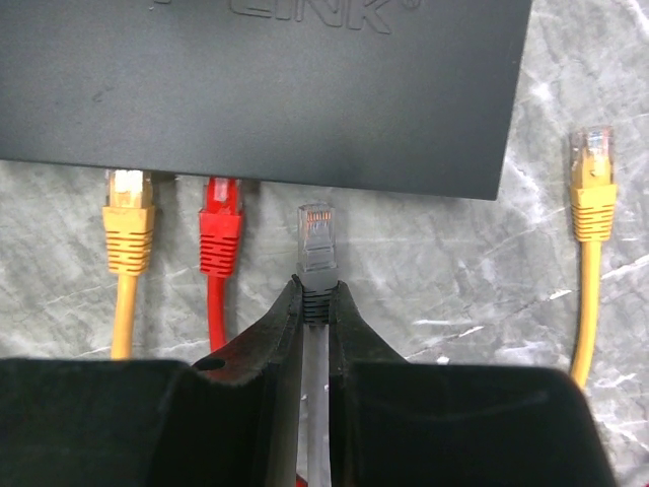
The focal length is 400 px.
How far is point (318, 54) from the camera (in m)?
0.110
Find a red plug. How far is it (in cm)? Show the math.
Position in the image: (219, 218)
Edges: (201, 264), (234, 264)
Size in pixels = 234 − 201 = 33 px
Actual size ≈ 1.1 cm
Depth = focal length × actual size ÷ size in pixels = 400 × 1.1 ÷ 33 = 13.3 cm
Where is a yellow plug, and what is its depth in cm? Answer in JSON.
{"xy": [593, 190], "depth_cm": 14.8}
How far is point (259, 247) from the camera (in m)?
0.147
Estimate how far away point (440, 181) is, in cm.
12.2
